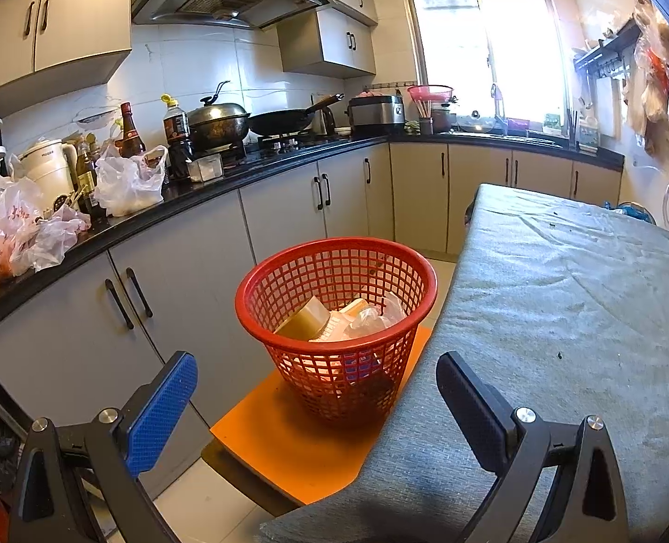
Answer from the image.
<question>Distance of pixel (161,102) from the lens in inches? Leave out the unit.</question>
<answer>34.5</answer>
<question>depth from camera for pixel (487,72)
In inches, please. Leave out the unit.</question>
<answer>57.4</answer>
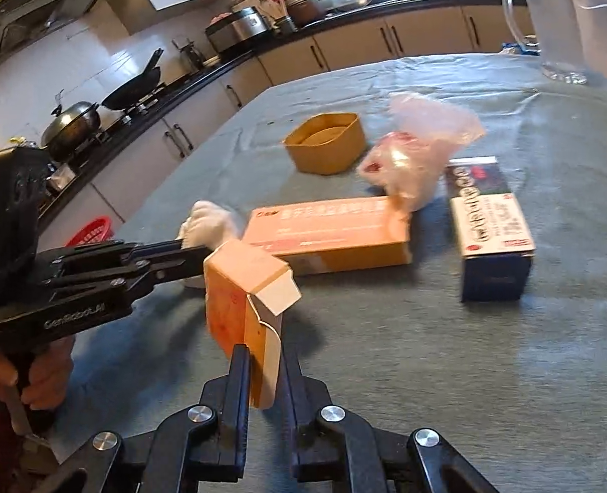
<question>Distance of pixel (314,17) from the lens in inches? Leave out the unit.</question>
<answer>56.1</answer>
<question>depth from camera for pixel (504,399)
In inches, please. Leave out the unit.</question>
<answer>3.8</answer>
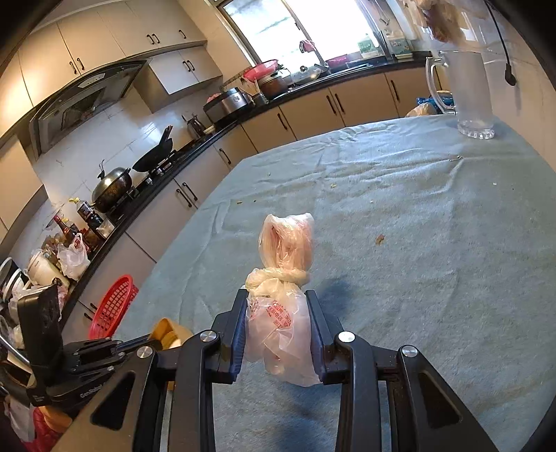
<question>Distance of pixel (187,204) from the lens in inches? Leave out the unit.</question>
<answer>43.0</answer>
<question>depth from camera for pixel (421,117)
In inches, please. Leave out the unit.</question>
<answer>12.3</answer>
